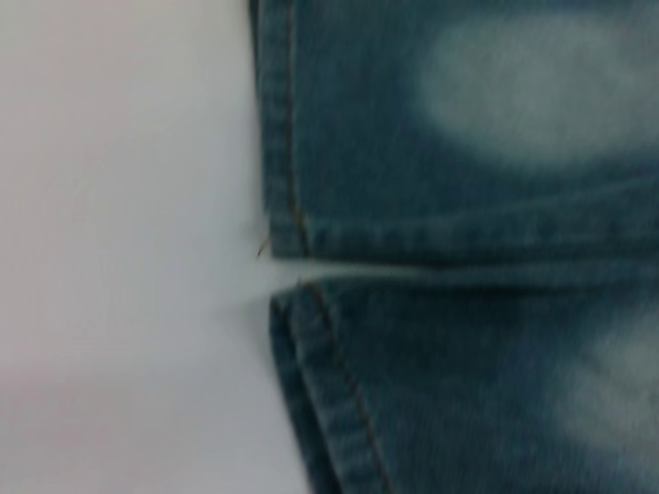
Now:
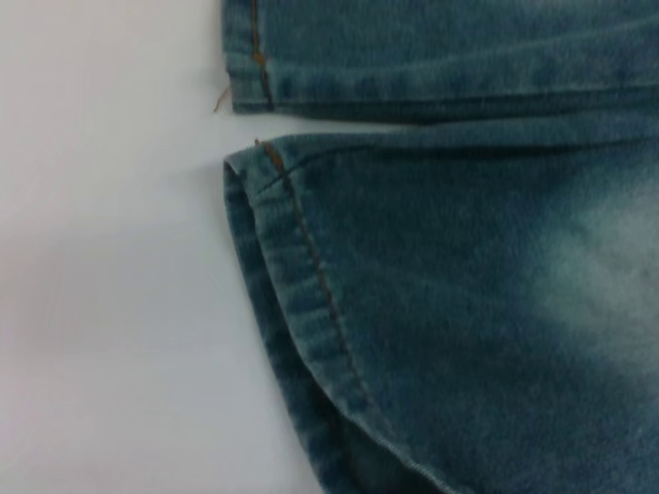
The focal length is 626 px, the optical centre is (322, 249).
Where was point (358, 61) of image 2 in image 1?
[382, 215]
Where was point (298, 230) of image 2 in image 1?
[334, 357]
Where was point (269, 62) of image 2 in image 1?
[306, 218]
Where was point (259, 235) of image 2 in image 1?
[300, 362]
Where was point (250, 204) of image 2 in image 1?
[293, 336]
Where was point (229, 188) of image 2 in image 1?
[272, 323]
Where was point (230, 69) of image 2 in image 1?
[273, 224]
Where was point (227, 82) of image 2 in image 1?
[266, 232]
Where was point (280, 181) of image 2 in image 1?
[320, 315]
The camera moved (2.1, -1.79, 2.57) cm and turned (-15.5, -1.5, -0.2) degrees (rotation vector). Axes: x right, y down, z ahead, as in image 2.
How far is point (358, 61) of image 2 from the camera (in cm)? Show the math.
Match in image 1: (382, 215)
Lens distortion: small
Corrected for the turn = (382, 215) rotated by (15.5, 1.5, 0.2) degrees = (403, 38)
Shift in x = 403 - 358 = 45 px
Pixels from centre = 403 - 322 = 81 px
Depth = (focal length * move right - pixels from centre * move ahead) / shift = (626 * 2.1 - 81 * 2.57) / 45 = (1314.6 - 208.17) / 45 = 1106.43 / 45 = 24.6 cm
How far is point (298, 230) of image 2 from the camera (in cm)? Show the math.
Match in image 1: (334, 357)
Lens distortion: small
Corrected for the turn = (334, 357) rotated by (15.5, 1.5, 0.2) degrees = (350, 186)
Shift in x = 350 - 298 = 52 px
Pixels from centre = 350 - 322 = 28 px
Depth = (focal length * move right - pixels from centre * move ahead) / shift = (626 * 2.1 - 28 * 2.57) / 52 = (1314.6 - 71.96) / 52 = 1242.64 / 52 = 23.9 cm
